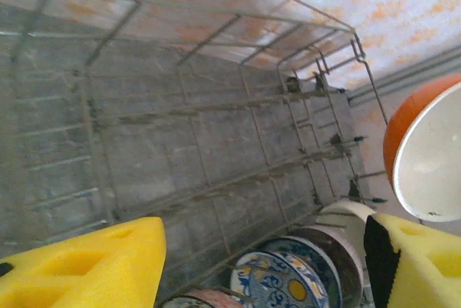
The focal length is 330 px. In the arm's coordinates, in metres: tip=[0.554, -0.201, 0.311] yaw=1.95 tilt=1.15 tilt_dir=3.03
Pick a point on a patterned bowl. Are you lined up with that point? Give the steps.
Patterned bowl: at (279, 280)
Spot straight below the gripper: (24, 266)
Error right in the picture ~ 0.238 m
Error up in the picture ~ -0.010 m
Picture right, in the arm's axes = (cos(yaw), sin(yaw)) = (cos(1.95), sin(1.95)) = (-0.370, 0.929)
Picture up, in the arm's axes = (-sin(yaw), cos(yaw)) = (-0.929, -0.370)
Move = error right * picture right + error up * picture up = 0.238 * (-0.370, 0.929) + (-0.010) * (-0.929, -0.370) = (-0.079, 0.225) m
New position = tip + move = (0.554, -0.201) + (-0.079, 0.225) = (0.475, 0.024) m
Length of the move = sqrt((-0.079)**2 + 0.225**2) = 0.238 m
Lined up (within 0.02 m)? 0.238 >= 0.02, so no
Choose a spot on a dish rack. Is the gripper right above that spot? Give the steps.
Dish rack: at (112, 116)
Spot straight below the gripper: (24, 266)
Error right in the picture ~ 0.041 m
Error up in the picture ~ 0.156 m
Picture right, in the arm's axes = (cos(yaw), sin(yaw)) = (cos(1.95), sin(1.95)) = (-0.370, 0.929)
Picture up, in the arm's axes = (-sin(yaw), cos(yaw)) = (-0.929, -0.370)
Move = error right * picture right + error up * picture up = 0.041 * (-0.370, 0.929) + 0.156 * (-0.929, -0.370) = (-0.160, -0.020) m
New position = tip + move = (0.554, -0.201) + (-0.160, -0.020) = (0.394, -0.221) m
Length of the move = sqrt((-0.160)**2 + (-0.020)**2) = 0.161 m
Lined up (within 0.02 m)? 0.161 >= 0.02, so no
